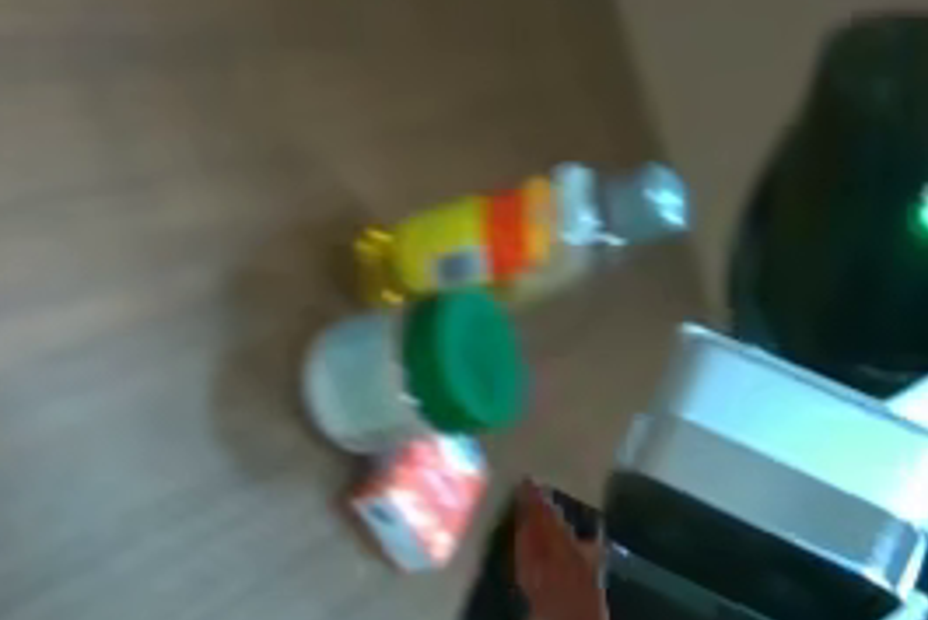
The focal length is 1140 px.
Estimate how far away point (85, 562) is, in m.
0.421
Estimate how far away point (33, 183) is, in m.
0.432
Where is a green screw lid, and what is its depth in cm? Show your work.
Position in the image: (460, 345)
Opposite edges: (464, 292), (464, 432)
Apparent span = 432 - 292 = 140 px
Actual span ~ 6.2 cm
Depth = focal length * actual span / apparent span = 1140 * 6.2 / 140 = 50.5 cm
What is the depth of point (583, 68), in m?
0.826
